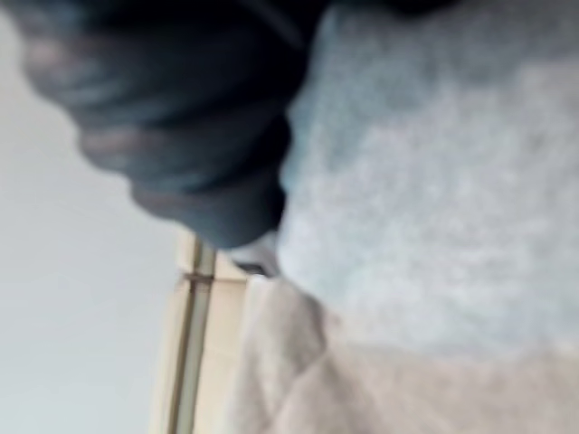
Now find how far the surface at (175, 193) is from the surface at (302, 135).
[A] 31 millimetres [B] 47 millimetres
Answer: [A]
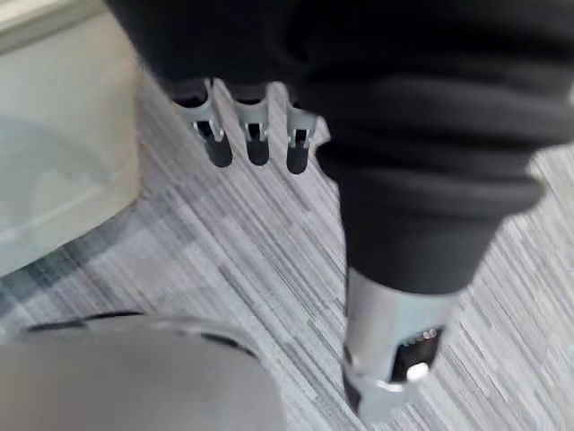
Now find how far the surface at (172, 285) is from the surface at (480, 347).
[A] 1370 millimetres [B] 728 millimetres
Answer: [B]
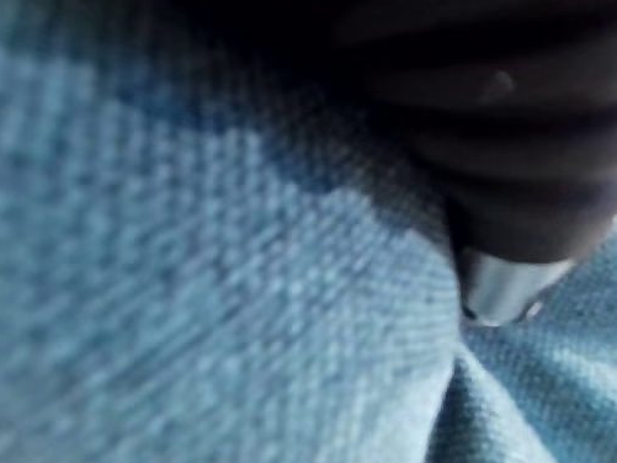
Now find how far the surface at (345, 392) is from the surface at (405, 185).
[A] 35 millimetres [B] 18 millimetres [C] 4 millimetres [D] 9 millimetres
Answer: [A]
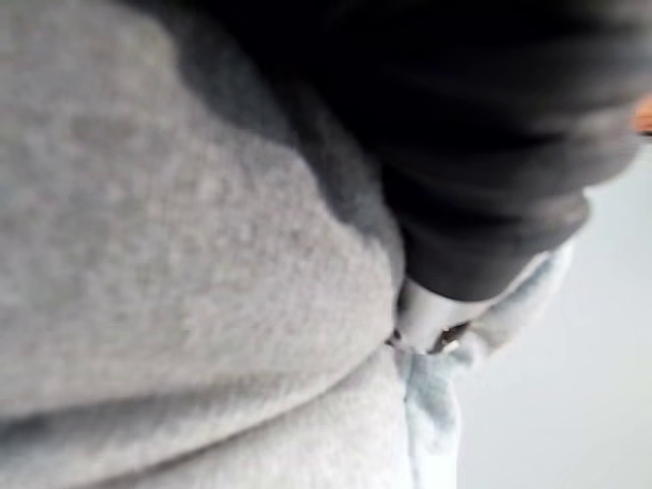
Now find how far the surface at (339, 237) is from the surface at (184, 427).
[A] 91 millimetres [B] 43 millimetres [C] 190 millimetres
Answer: [B]
